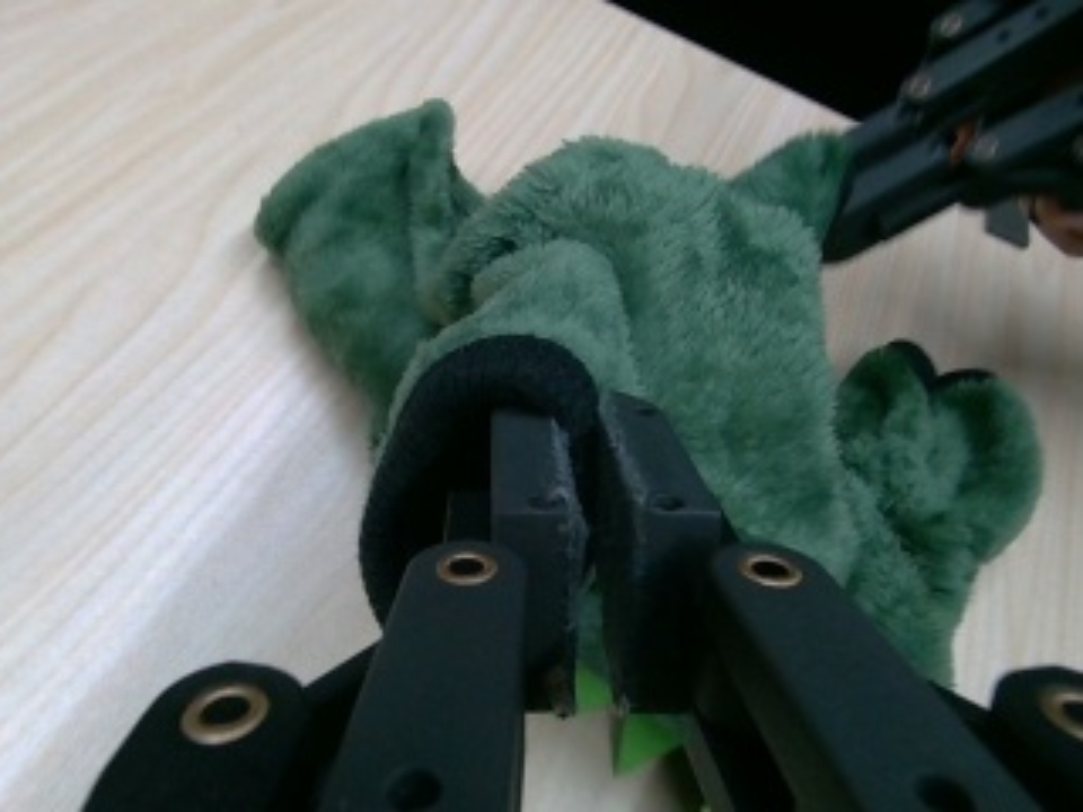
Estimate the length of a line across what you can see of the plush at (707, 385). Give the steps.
True size ≈ 23.3 cm
Edge pixels: (312, 336), (1034, 427)
Size in pixels = √((1034 − 312)² + (427 − 336)²) = 728 px
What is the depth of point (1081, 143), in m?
0.177
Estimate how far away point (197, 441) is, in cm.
20.8
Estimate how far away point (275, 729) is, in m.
0.054
